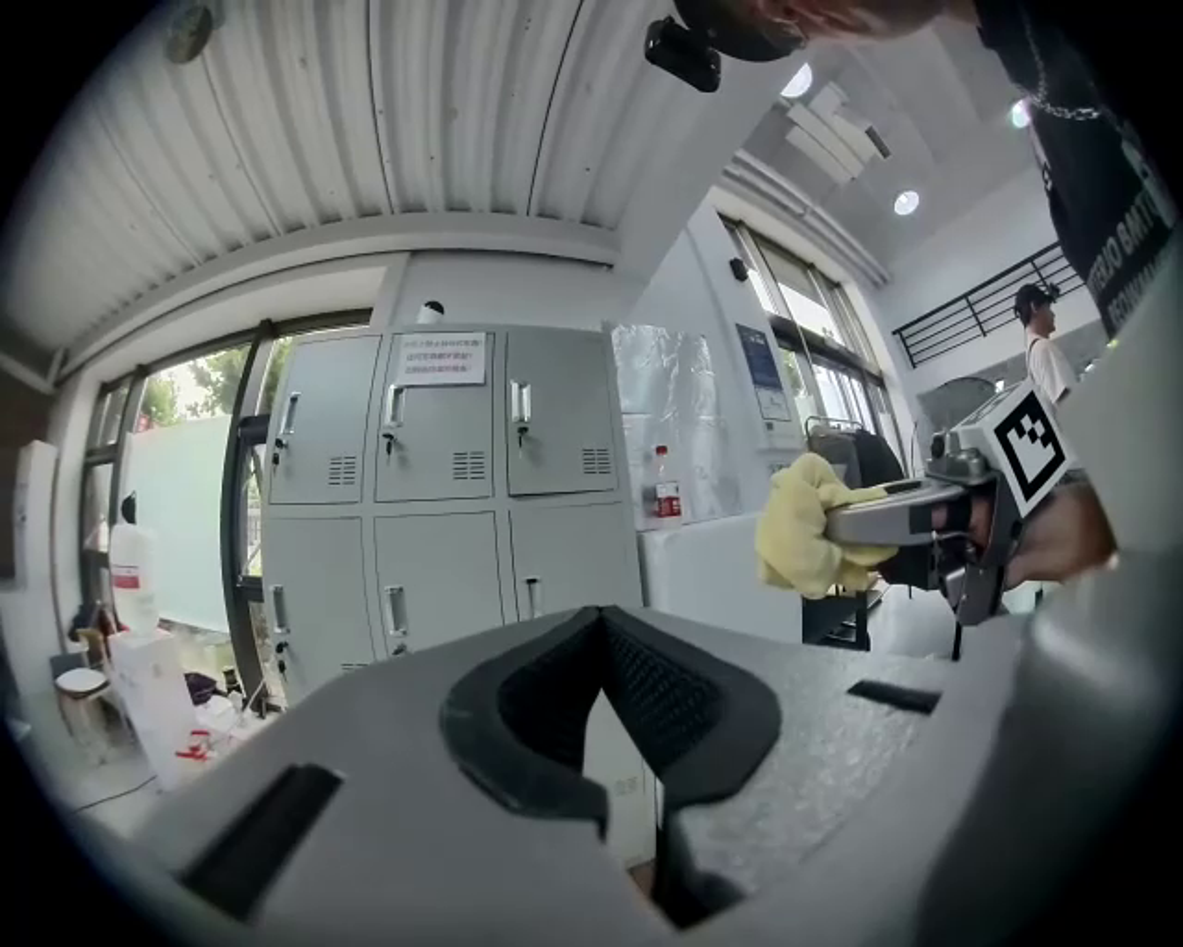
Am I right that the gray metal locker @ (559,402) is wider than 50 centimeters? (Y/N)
N.
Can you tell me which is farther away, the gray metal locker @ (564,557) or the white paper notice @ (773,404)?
The white paper notice.
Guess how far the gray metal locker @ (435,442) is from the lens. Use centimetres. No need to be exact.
57 centimeters.
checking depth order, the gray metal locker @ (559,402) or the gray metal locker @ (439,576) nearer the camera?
The gray metal locker @ (439,576).
